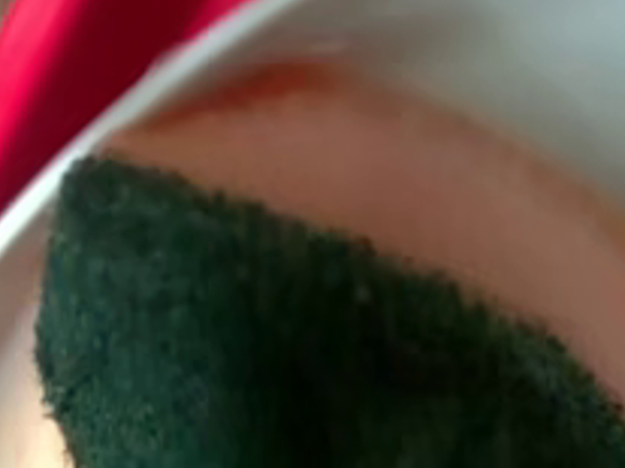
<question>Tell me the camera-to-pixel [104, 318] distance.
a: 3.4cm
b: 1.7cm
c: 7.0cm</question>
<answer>c</answer>
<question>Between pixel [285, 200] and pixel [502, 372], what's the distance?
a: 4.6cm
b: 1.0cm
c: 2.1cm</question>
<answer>c</answer>
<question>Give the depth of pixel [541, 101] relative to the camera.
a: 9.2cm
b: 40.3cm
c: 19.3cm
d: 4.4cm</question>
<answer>a</answer>
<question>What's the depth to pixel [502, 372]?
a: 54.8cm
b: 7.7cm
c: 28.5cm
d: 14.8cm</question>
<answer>b</answer>
